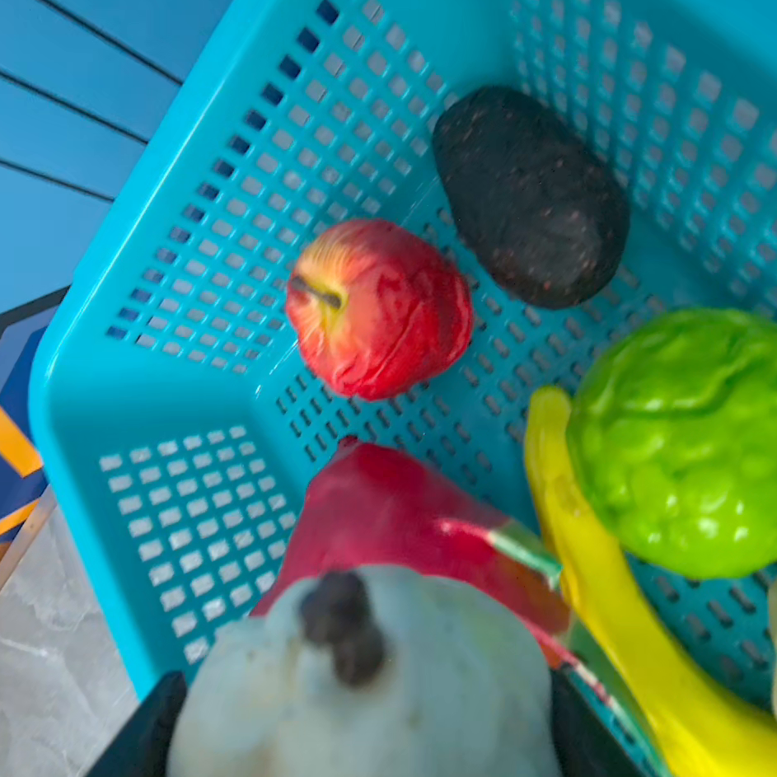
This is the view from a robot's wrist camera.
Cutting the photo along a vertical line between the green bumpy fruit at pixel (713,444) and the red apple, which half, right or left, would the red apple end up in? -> left
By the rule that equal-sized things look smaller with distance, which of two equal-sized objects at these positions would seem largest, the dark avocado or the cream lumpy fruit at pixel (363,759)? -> the cream lumpy fruit
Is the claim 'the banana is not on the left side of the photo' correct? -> yes
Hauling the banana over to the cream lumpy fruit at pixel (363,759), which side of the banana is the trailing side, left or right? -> right
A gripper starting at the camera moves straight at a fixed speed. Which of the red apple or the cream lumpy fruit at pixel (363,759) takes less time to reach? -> the cream lumpy fruit
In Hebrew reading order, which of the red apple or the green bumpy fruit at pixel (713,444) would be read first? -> the green bumpy fruit
